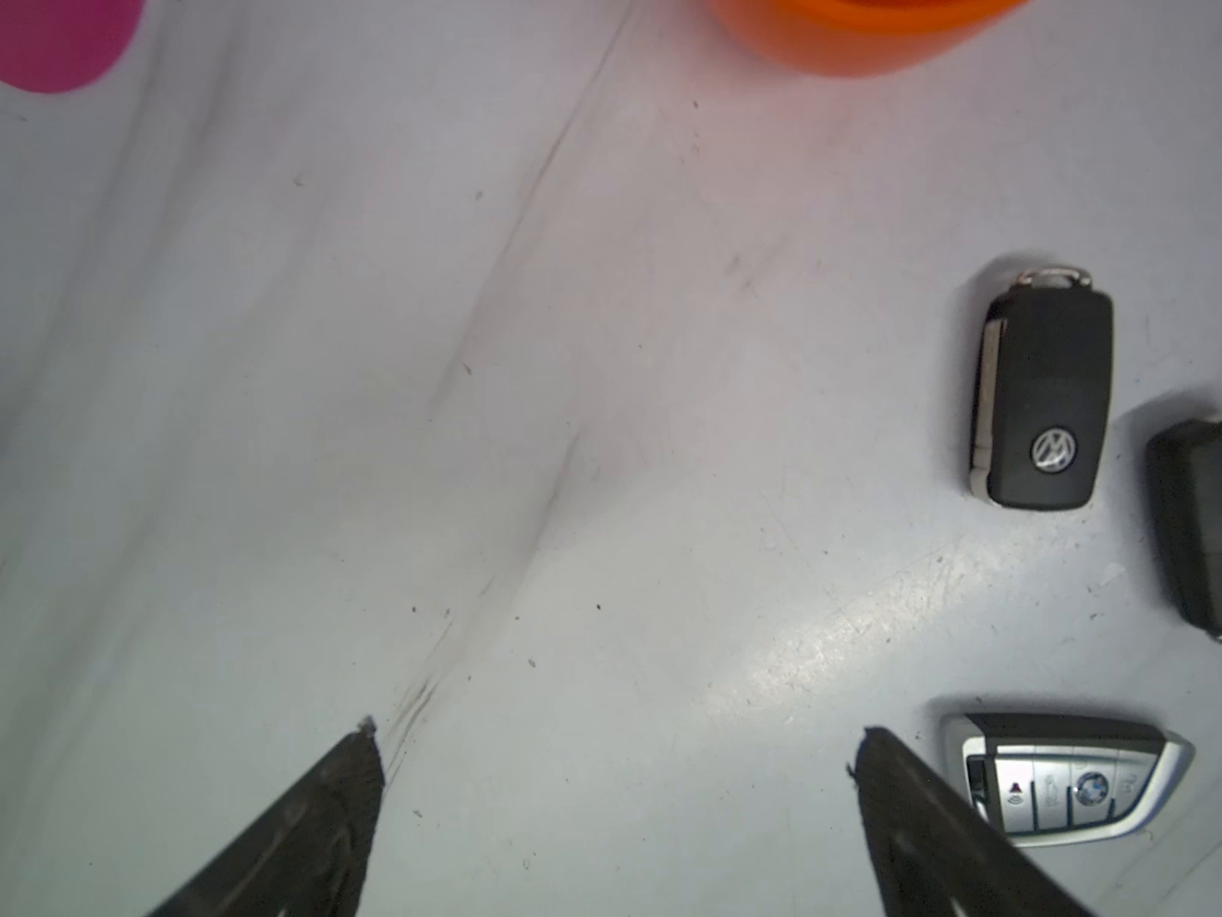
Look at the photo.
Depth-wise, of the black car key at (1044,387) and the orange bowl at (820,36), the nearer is the orange bowl.
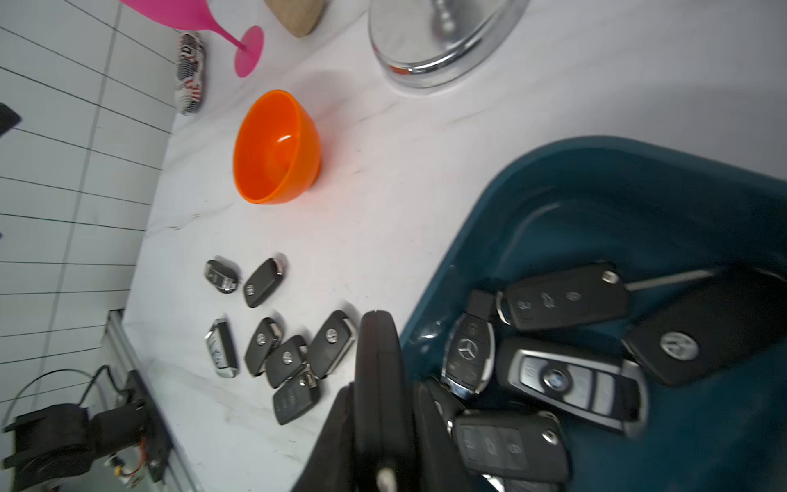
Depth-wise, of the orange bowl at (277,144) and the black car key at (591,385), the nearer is the black car key.
